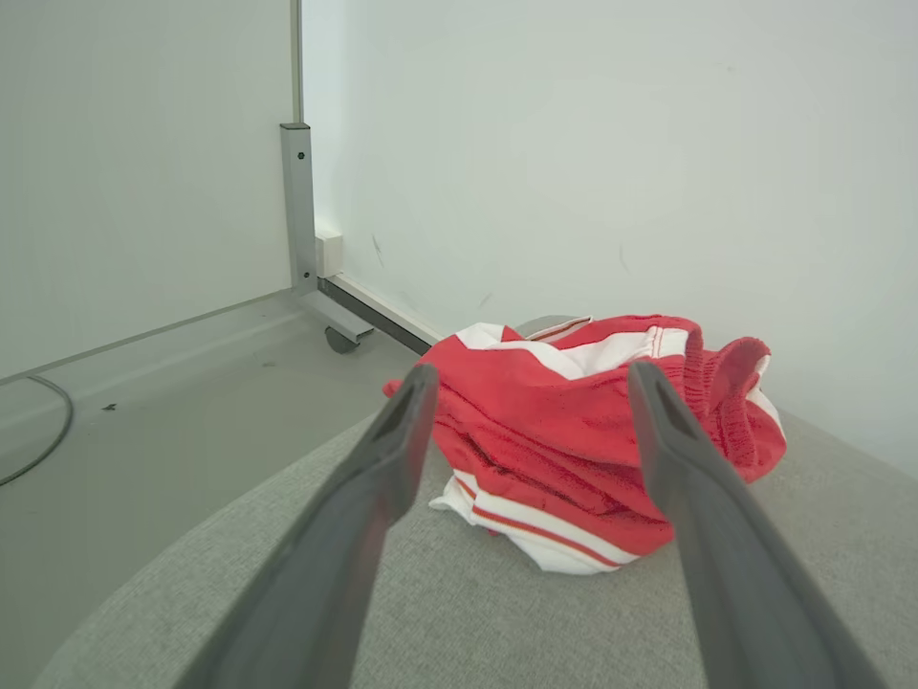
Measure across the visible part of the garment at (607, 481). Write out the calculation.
Physical span ≈ 13.6 cm
Edges: (599, 321), (612, 569)
Span in pixels = √((612 − 599)² + (569 − 321)²) = 248 px
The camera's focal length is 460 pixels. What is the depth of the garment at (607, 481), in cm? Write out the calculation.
Depth = focal length × physical span ÷ span in pixels = 460 × 13.6 ÷ 248 = 25.2 cm
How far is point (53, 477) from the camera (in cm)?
55.6
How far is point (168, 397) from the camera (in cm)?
71.2
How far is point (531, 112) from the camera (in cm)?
62.3
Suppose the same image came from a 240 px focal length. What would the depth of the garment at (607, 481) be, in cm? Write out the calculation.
Depth = focal length × physical span ÷ span in pixels = 240 × 13.6 ÷ 248 = 13.2 cm
